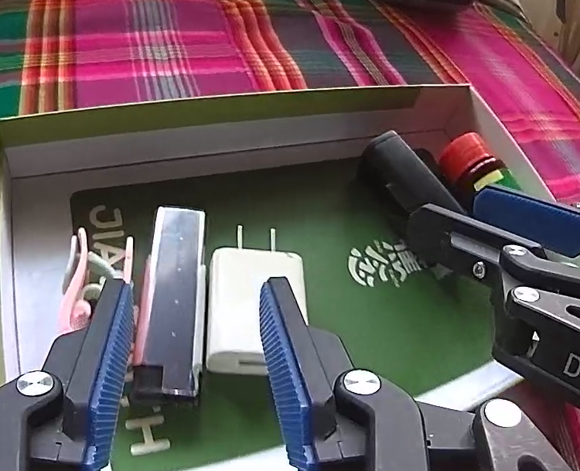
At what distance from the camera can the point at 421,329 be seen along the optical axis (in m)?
0.19

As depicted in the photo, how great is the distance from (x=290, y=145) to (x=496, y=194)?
0.10 m

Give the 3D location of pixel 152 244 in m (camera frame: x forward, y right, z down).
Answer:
(0.170, -0.050, 0.004)

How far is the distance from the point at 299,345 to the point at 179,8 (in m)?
0.26

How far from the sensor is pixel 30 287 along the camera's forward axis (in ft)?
0.51

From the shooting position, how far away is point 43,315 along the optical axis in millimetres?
151

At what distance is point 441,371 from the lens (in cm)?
18.3

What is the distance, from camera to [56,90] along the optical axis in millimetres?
213

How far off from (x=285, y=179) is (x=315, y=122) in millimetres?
31

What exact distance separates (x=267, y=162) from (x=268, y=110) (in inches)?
0.99

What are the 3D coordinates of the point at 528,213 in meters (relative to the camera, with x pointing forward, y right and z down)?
(0.181, 0.100, -0.006)

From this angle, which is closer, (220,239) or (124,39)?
(220,239)

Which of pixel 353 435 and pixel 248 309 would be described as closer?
pixel 353 435

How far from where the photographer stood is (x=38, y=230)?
0.551ft

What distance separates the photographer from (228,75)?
0.25m

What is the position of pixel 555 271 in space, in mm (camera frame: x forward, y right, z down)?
(120, 76, 12)

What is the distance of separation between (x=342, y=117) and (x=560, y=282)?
5.37 inches

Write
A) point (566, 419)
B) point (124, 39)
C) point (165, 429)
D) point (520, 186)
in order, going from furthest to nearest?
point (124, 39), point (520, 186), point (566, 419), point (165, 429)

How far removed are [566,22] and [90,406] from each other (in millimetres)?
646

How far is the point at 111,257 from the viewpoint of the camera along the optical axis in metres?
0.17

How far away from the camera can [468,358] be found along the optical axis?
0.19 meters

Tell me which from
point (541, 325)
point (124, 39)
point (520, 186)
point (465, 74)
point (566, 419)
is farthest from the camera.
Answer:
point (465, 74)

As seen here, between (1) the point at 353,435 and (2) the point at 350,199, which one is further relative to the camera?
(2) the point at 350,199
